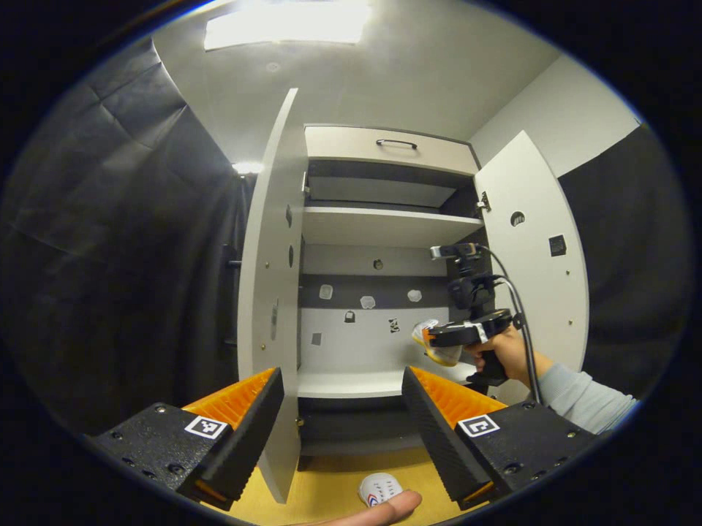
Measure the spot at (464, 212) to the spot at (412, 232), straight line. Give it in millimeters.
194 millimeters

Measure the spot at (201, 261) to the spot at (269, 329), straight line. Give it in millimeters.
744 millimeters

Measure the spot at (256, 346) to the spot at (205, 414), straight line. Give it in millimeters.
114 millimeters

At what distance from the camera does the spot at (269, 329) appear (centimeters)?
23.1 centimeters

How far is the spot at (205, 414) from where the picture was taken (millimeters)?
73 millimeters

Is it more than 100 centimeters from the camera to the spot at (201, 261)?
no

